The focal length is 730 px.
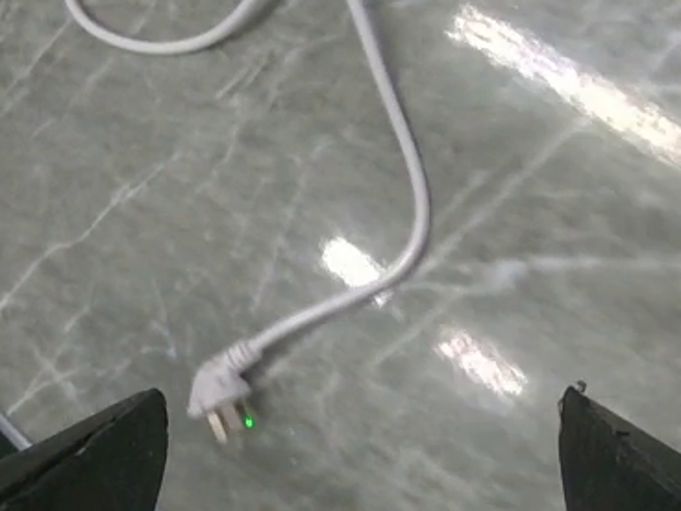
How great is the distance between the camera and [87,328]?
439 millimetres

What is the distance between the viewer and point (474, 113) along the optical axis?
32.8 cm

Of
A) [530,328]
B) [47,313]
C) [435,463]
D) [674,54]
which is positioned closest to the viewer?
[674,54]

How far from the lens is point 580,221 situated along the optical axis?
307 mm

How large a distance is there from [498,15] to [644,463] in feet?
0.859

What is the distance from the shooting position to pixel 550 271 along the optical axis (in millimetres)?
313

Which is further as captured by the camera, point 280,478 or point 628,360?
point 280,478

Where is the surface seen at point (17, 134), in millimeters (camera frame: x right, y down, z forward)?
(-196, -73, 461)

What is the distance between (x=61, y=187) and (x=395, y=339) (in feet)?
0.750

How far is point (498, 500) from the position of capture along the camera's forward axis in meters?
0.325

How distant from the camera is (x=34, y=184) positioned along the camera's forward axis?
0.456m

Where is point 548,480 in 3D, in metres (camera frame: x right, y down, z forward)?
(0.093, 0.101, 0.314)

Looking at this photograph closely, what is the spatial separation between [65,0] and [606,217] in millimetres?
328

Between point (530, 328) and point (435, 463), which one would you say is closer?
point (530, 328)

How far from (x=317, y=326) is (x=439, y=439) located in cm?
8.3

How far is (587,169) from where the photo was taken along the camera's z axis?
1.004 ft

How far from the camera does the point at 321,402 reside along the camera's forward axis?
367 mm

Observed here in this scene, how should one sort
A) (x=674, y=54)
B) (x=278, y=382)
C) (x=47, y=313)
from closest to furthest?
(x=674, y=54) < (x=278, y=382) < (x=47, y=313)

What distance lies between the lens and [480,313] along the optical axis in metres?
0.328

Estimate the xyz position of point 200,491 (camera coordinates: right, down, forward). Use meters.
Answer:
(-0.078, 0.133, 0.404)

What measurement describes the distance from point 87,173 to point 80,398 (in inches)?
5.31

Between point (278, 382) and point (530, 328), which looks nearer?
point (530, 328)

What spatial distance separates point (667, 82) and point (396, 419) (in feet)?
0.625
